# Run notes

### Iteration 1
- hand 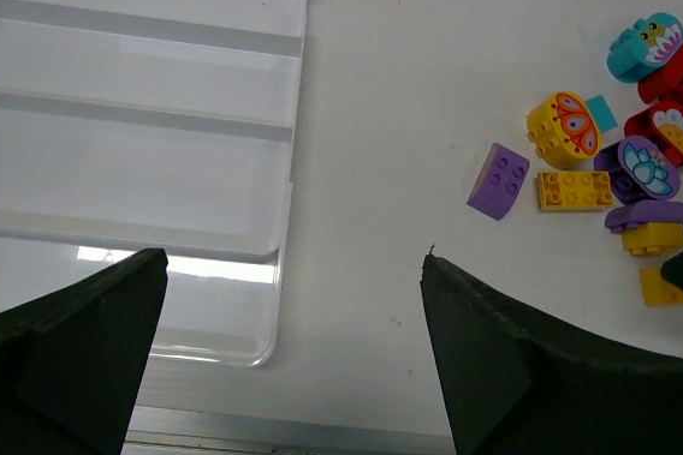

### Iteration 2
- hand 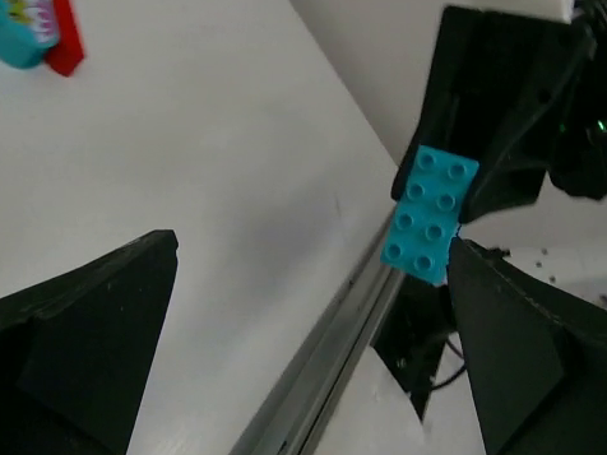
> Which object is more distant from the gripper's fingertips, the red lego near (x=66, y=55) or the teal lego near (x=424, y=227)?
the red lego
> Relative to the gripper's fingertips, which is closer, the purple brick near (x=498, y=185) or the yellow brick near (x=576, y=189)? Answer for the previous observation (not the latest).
the purple brick
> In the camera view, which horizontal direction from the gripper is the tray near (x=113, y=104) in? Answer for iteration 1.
left
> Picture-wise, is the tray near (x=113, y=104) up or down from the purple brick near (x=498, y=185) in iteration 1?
up
